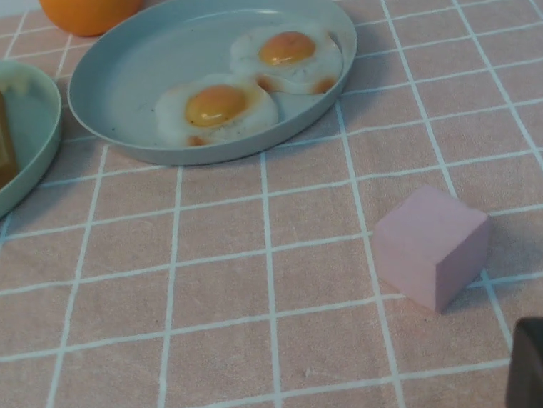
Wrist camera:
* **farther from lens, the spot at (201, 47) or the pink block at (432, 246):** spot at (201, 47)
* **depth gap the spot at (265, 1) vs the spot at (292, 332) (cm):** 20.1
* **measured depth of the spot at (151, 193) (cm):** 36.5
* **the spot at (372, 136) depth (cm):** 36.8
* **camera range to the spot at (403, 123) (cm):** 37.1
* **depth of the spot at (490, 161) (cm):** 33.7
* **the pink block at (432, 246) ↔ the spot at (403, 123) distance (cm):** 13.2
